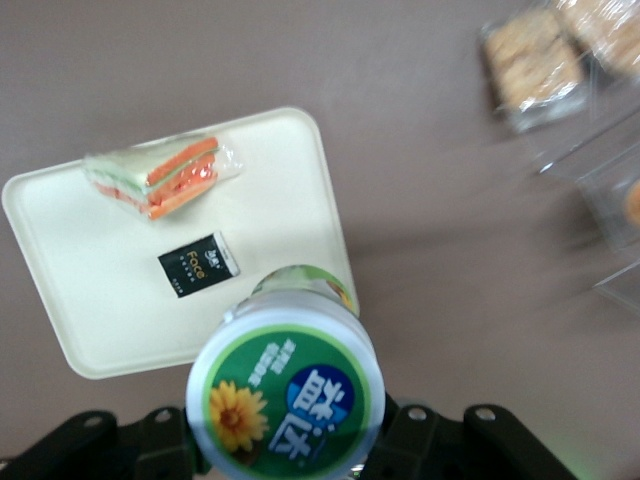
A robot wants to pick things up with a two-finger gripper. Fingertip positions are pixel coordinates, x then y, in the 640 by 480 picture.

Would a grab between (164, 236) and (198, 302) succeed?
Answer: Yes

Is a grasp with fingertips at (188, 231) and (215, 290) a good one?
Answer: Yes

